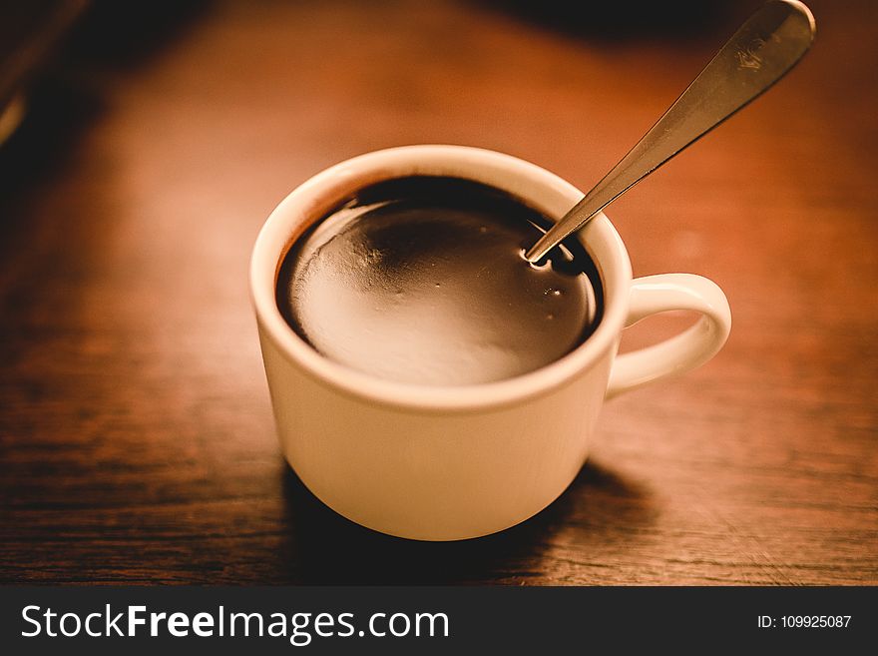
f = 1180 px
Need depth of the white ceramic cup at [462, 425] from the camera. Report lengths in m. 0.225m
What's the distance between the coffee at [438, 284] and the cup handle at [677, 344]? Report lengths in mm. 56mm
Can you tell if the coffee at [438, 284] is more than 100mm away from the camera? Yes
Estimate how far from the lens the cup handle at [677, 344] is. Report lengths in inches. 10.5in
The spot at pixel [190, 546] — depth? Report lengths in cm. 26.7cm
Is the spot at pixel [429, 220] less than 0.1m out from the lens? No
